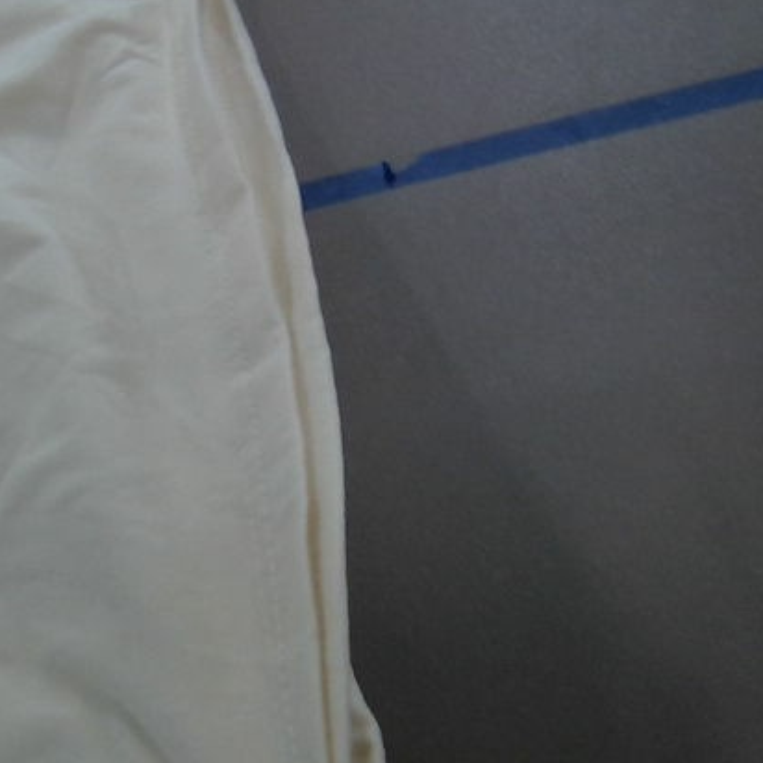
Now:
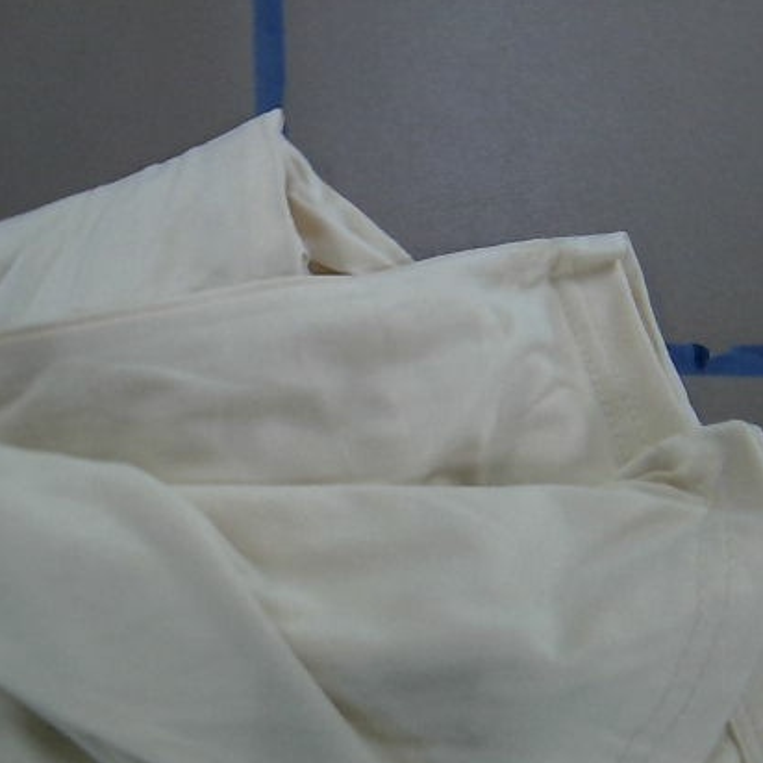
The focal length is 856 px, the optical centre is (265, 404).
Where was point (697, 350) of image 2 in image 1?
[385, 168]
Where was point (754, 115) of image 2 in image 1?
out of view
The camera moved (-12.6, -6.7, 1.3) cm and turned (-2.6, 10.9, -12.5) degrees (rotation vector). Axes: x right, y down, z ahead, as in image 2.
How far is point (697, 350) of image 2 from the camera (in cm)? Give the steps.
Same point in image 1: (385, 168)
Lens distortion: small
With the camera's turn undone = (385, 168) rotated by (2.6, -10.9, 12.5) degrees = (275, 144)
Shift in x = 275 - 697 = -422 px
Pixels from centre = 275 - 265 = 10 px
Depth = (focal length × move right - pixels from centre × move ahead) / shift = (856 × (-12.6) - 10 × 1.3) / (-422) = (-10785.6 - 13) / (-422) = -10798.6 / (-422) = 25.6 cm
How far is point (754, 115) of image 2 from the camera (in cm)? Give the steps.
Same point in image 1: out of view, so can't triangulate
Depth ≈ 28.2 cm
